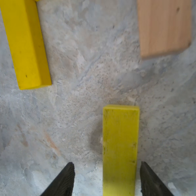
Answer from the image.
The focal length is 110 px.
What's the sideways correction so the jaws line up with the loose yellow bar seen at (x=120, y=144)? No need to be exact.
0.01 m right
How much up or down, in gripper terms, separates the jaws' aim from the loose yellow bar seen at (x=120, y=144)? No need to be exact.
0.02 m up
